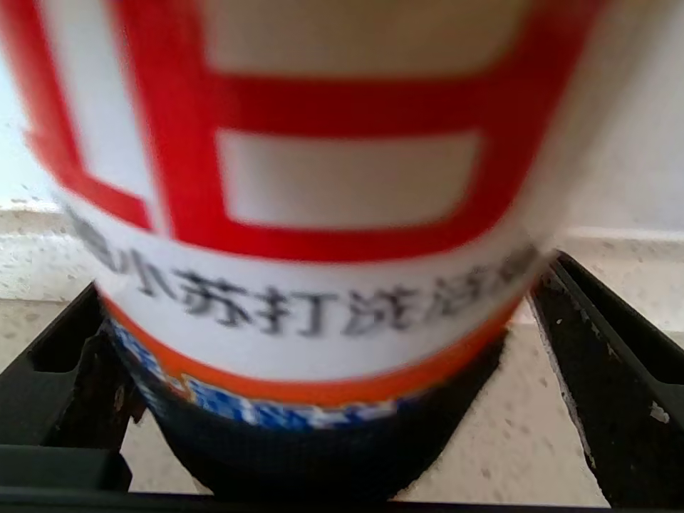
Operator: Find the depth of the spot at x=167, y=479.
A: 49.1 cm
B: 27.0 cm
C: 14.8 cm
Robot: C
Operator: Is the spot at x=662, y=263 nearer the camera than the spot at x=668, y=156, or is it the reverse?
A: the spot at x=668, y=156
B: the spot at x=662, y=263
Robot: A
Operator: How far is the spot at x=640, y=103 from me, looking through this camera?
A: 26.1 cm
B: 9.4 cm
C: 43.5 cm
D: 15.6 cm
Robot: D
